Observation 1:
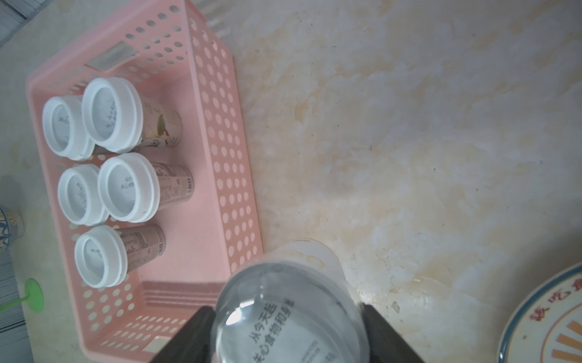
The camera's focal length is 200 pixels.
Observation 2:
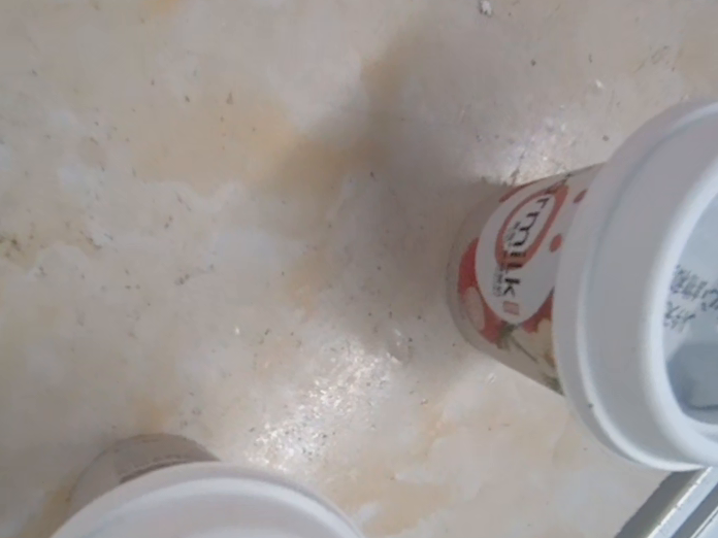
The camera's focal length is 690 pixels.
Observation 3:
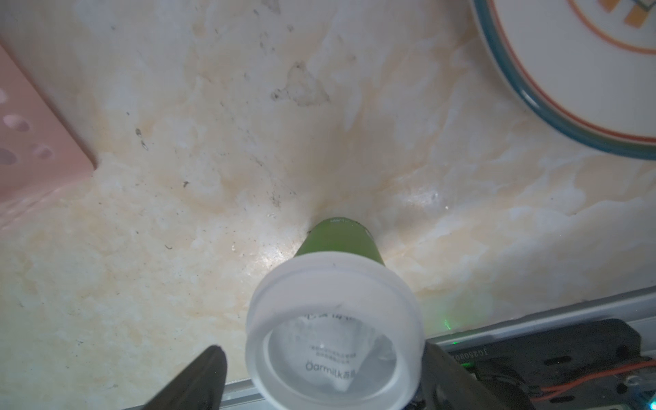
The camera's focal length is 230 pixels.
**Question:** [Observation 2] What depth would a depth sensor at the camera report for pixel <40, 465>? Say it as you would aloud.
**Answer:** Sixteen centimetres

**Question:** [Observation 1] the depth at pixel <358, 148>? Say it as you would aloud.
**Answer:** Twenty-one centimetres

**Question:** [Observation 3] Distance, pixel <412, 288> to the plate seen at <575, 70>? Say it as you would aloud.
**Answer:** Thirteen centimetres

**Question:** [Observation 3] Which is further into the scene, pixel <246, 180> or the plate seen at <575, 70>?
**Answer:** Pixel <246, 180>

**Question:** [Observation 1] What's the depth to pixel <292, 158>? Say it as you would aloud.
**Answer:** Twenty-three centimetres

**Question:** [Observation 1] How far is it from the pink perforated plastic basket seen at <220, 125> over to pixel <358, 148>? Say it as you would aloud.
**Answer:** Fourteen centimetres

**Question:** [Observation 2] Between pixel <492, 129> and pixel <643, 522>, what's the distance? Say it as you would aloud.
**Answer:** Fourteen centimetres

